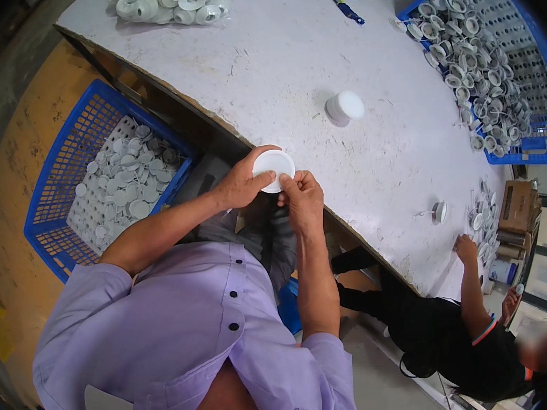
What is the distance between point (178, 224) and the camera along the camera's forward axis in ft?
1.019

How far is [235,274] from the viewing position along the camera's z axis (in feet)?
1.047

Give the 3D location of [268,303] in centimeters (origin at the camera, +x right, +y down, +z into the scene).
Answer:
(-0.8, 16.3, 33.1)

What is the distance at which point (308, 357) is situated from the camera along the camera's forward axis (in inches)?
9.15

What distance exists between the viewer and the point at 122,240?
0.274 meters

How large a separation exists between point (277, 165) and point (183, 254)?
22.8 cm

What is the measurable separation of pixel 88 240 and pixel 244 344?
1.226 meters

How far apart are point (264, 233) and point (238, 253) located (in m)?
0.173

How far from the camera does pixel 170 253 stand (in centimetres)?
35.6

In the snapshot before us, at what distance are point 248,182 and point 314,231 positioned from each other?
13.3 centimetres

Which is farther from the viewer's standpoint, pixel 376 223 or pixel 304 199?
pixel 376 223

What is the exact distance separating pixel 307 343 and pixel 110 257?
0.350m

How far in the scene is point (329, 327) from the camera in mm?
350

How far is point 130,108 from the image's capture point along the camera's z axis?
2.875 feet

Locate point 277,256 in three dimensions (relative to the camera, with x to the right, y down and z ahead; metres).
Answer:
(0.010, 0.127, 0.525)

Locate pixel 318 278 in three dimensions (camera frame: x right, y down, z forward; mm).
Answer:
(80, 130, 360)

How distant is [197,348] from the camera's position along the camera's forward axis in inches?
6.33

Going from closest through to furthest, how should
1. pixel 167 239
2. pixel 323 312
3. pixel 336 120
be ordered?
pixel 167 239 → pixel 323 312 → pixel 336 120

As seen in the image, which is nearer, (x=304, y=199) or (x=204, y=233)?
(x=304, y=199)

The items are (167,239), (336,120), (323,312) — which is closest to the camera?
(167,239)

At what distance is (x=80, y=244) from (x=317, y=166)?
51.37 inches

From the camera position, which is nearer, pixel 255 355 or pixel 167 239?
pixel 255 355

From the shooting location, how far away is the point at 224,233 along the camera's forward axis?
0.475 meters
